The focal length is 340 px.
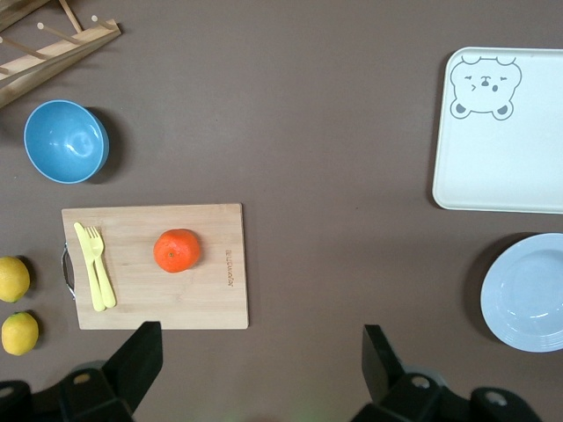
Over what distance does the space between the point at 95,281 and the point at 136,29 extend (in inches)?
17.83

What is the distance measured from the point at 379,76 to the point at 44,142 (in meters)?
0.577

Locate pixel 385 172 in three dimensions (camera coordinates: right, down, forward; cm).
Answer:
(17.7, -7.3, 59.5)

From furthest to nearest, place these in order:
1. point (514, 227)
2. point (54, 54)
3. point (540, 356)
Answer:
point (540, 356), point (514, 227), point (54, 54)

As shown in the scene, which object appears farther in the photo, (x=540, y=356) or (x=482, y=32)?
(x=540, y=356)

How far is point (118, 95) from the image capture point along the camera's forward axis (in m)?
0.589

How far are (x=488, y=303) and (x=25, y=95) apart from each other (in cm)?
89.8

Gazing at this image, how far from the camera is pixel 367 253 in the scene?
621 mm

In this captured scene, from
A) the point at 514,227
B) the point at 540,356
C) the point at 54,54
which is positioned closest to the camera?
the point at 54,54

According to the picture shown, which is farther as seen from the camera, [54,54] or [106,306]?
[106,306]

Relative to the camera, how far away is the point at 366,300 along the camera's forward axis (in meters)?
0.636

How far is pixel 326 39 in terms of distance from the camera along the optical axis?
22.07 inches

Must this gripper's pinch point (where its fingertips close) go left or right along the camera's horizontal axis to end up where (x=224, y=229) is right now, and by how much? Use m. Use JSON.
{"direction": "left", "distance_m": 0.096}

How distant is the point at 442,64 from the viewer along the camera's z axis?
1.840 feet

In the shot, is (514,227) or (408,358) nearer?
(514,227)

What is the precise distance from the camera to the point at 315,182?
1.976ft

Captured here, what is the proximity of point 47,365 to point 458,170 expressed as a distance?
2.872 feet

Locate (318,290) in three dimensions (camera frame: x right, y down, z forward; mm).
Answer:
(63, 141, 636)

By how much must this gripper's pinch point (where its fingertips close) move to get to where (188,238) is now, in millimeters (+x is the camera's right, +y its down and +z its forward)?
(-152, -22, 413)

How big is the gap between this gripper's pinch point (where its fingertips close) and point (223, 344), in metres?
0.543

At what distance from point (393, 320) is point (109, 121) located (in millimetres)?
632

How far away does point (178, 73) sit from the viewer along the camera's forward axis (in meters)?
0.578

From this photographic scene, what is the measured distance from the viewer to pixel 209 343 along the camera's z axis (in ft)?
2.173

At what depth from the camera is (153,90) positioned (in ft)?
1.919

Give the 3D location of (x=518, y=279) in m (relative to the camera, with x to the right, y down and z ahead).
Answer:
(0.422, 0.116, 0.609)

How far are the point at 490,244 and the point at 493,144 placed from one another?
178 mm

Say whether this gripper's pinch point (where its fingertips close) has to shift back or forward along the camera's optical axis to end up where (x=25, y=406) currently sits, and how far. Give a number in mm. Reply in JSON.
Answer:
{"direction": "back", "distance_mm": 68}
